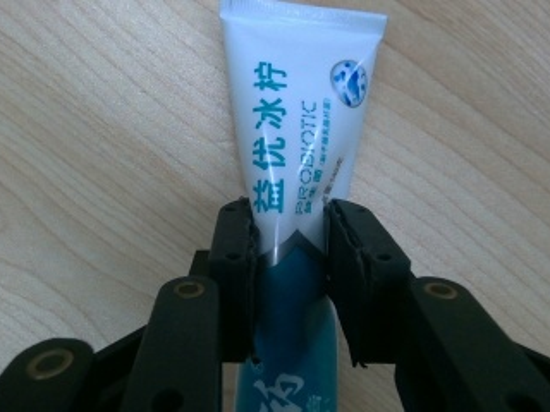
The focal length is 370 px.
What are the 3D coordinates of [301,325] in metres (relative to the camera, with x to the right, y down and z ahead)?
(0.006, 0.026, 0.082)

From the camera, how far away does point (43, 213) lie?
106mm

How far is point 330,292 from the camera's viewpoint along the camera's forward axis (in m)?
0.087

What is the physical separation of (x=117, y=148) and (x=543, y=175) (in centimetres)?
13.4

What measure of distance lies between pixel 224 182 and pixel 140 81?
0.039 meters

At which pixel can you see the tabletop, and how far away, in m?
[23,155], 0.105 m

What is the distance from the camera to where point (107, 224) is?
0.356 feet

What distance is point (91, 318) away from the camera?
109mm

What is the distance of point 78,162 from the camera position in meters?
0.107

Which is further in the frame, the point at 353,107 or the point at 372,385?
the point at 372,385

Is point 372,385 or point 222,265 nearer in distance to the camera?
point 222,265

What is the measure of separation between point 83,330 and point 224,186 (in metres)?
0.060

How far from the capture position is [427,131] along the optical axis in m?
0.119

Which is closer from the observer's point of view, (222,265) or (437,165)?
(222,265)

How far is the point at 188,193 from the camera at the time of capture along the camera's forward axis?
111mm

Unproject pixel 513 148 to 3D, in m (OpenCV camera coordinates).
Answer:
(0.076, -0.018, 0.122)

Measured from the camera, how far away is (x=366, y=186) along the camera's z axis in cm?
11.7

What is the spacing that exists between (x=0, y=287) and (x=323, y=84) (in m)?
0.107
